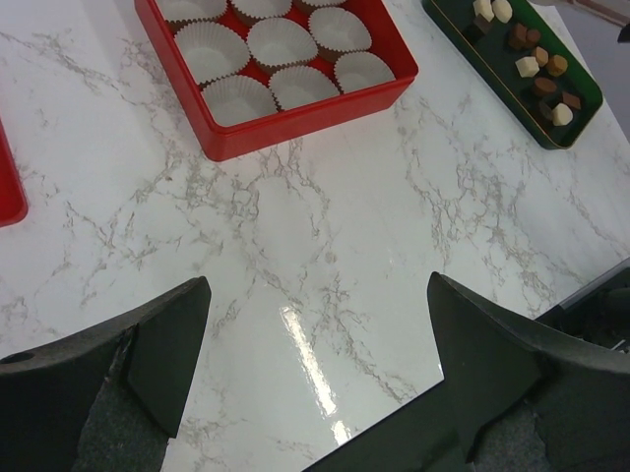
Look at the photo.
* **depth to the surface at (611, 40):** 65.6 cm
* **the surface at (294, 166) depth value:** 41.6 cm
* **the surface at (594, 219) compared to the surface at (148, 152), nearer:** the surface at (148, 152)
